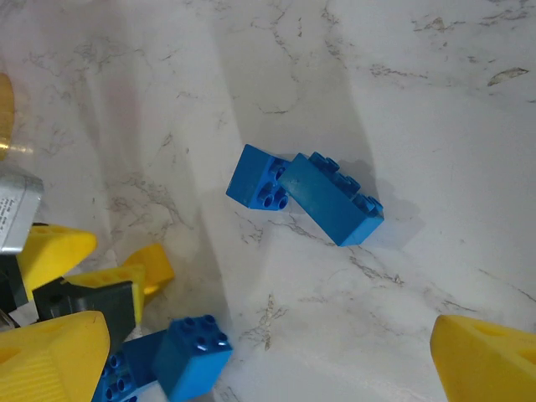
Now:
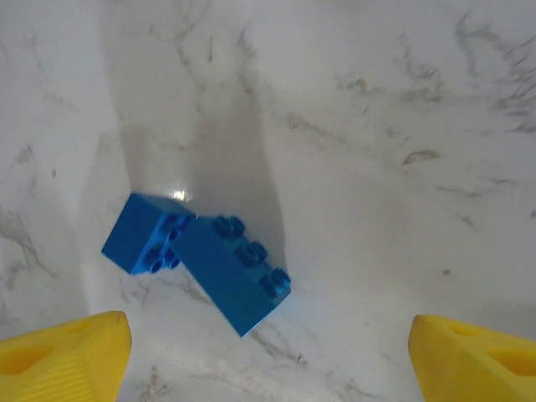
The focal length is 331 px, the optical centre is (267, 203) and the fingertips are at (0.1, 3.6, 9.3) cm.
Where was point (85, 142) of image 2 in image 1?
[208, 122]
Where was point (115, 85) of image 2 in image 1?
[227, 74]
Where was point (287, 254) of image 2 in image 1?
[379, 187]
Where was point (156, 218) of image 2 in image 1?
[265, 161]
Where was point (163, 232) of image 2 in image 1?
[271, 172]
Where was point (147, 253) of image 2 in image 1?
[260, 190]
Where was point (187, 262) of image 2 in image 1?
[291, 191]
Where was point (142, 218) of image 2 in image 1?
[254, 163]
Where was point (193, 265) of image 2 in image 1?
[297, 193]
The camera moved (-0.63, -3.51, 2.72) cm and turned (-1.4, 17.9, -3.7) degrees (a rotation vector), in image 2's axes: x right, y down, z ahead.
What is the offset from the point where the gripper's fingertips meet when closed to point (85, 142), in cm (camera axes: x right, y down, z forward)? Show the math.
In image 1: (208, 122)
Lens distortion: small
Without the rotation = (208, 122) rotated by (1.4, -17.9, 3.7) degrees = (97, 96)
Disparity in y = 96 - 142 = -46 px
Pixels from centre = 96 - 203 = -107 px
Depth = (focal length · move down - pixels from centre · move ahead) / disparity = (331 · (-3.51) - (-107) · 2.72) / (-46) = (-1161.81 - (-291.04)) / (-46) = -870.77 / (-46) = 18.9 cm
Right of the camera = (x - centre x) · depth / focal length = (85 - 267) · 18.9 / 331 = -10.4 cm
Down from the camera = (y - centre y) · depth / focal length = (142 - 203) · 18.9 / 331 = -3.5 cm
From the fingertips = (right, down, depth) - fingertips = (-10.4, -3.5, 18.9) - (0.1, 3.6, 9.3) = (-10.5, -7.1, 9.6) cm
Between the fingers? no
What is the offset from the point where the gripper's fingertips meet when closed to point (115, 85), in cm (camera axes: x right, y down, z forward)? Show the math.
In image 1: (227, 74)
Lens distortion: small
Without the rotation = (227, 74) rotated by (1.4, -17.9, 3.7) degrees = (123, 46)
Disparity in y = 46 - 85 = -39 px
Pixels from centre = 46 - 203 = -157 px
Depth = (focal length · move down - pixels from centre · move ahead) / disparity = (331 · (-3.51) - (-157) · 2.72) / (-39) = (-1161.81 - (-427.04)) / (-39) = -734.77 / (-39) = 18.8 cm
Right of the camera ≈ -8.8 cm
Down from the camera ≈ -6.8 cm
From the fingertips = (right, down, depth) - fingertips = (-8.8, -6.8, 18.8) - (0.1, 3.6, 9.3) = (-8.9, -10.4, 9.5) cm
Between the fingers? no
